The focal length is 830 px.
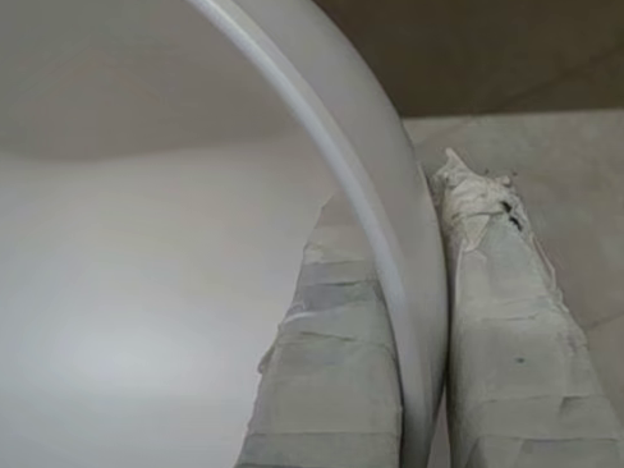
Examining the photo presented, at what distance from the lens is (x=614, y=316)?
1.152 m

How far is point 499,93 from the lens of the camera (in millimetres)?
1112

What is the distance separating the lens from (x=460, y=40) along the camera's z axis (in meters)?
1.109

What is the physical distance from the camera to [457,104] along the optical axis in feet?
3.704

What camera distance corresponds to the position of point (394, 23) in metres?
1.126

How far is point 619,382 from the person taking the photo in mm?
1177

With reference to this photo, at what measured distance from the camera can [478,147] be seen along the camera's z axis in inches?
44.63
